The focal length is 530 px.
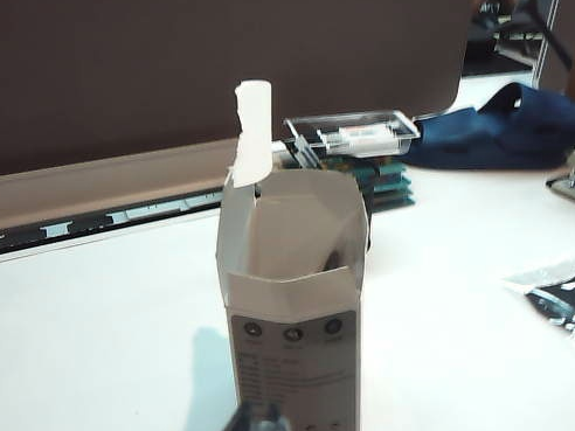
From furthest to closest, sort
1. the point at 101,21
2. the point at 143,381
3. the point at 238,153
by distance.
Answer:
1. the point at 101,21
2. the point at 143,381
3. the point at 238,153

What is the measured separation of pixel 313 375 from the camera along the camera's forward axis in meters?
0.32

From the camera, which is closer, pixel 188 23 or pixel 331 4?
pixel 188 23

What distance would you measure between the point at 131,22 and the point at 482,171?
544 millimetres

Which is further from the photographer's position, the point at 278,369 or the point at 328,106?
the point at 328,106

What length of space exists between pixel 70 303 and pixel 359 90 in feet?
1.80

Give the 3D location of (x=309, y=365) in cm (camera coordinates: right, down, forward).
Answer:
(1.3, 8.7, 31.0)

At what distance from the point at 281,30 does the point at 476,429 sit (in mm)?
581

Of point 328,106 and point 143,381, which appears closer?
point 143,381

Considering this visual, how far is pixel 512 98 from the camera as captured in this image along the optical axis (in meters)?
0.82

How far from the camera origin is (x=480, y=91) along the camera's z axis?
1135mm

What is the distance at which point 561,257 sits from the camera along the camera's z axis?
24.08 inches

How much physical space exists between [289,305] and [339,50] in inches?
24.41

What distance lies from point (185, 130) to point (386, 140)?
0.29m

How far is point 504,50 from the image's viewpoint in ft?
4.64

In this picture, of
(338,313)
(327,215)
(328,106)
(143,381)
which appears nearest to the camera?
(338,313)

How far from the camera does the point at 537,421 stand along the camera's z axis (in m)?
0.42

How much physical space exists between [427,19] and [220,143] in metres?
0.40

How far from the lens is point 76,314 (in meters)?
0.54

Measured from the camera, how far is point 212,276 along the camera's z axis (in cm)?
59.1

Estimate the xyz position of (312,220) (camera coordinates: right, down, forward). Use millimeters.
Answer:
(19, 4, 409)

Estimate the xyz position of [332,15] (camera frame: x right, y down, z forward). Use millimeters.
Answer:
(67, -298, 787)

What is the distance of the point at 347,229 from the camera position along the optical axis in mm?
403
